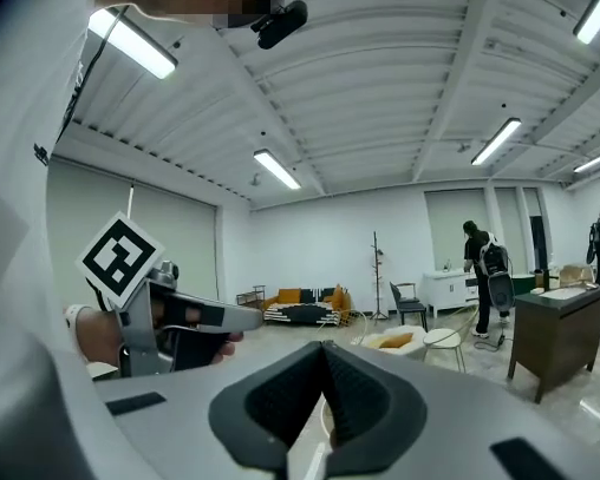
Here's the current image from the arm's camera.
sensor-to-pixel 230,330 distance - 0.17 meters.
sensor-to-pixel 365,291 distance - 3.43 meters.
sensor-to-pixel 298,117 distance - 1.95 meters.
